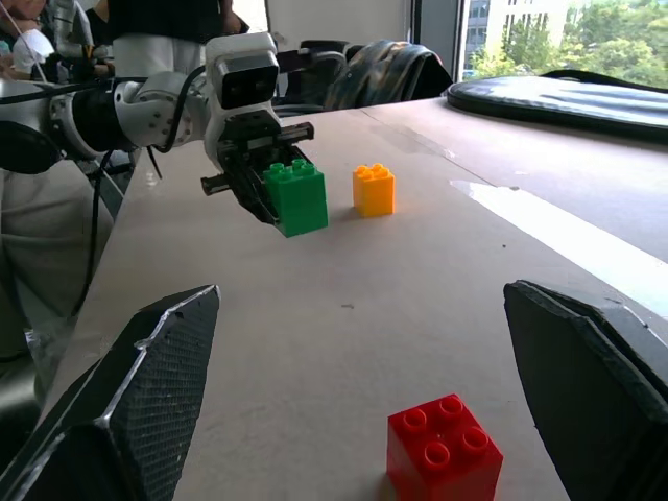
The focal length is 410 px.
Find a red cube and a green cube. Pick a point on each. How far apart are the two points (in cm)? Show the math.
Red cube: at (444, 458), depth: about 14.0 cm
Green cube: at (295, 187), depth: about 25.1 cm
Gap across the image: about 12.5 cm
Depth gap = 25.1 - 14.0 = 11.1 cm
Distance = sqrt(gap across the image^2 + depth gap^2) = sqrt(12.5^2 + 11.1^2) = 16.7 cm
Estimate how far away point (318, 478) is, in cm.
17.4
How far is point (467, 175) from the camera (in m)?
0.46
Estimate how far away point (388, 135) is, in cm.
62.6
